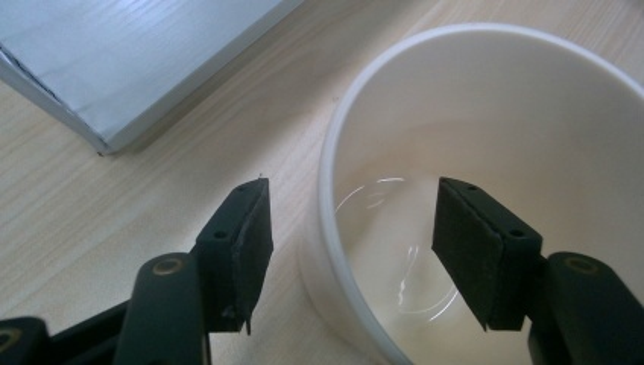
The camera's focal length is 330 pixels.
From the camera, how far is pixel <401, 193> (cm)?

~15.8 centimeters.

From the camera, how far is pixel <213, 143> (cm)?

~15.7 centimeters.

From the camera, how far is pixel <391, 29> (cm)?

~18.9 centimeters.

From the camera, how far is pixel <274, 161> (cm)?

~15.7 centimeters.

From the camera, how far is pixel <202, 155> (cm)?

~15.4 centimeters.

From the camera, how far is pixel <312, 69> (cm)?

~17.5 centimeters.

